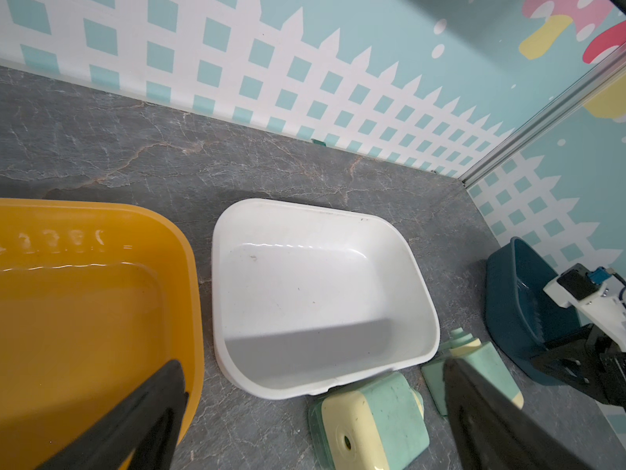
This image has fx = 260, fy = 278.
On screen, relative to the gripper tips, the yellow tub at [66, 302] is higher.
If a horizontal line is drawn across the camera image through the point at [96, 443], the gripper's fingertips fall above it.
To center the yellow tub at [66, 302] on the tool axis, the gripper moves 18.7 cm to the left and 5.0 cm down.
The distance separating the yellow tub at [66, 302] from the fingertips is 21.5 cm.
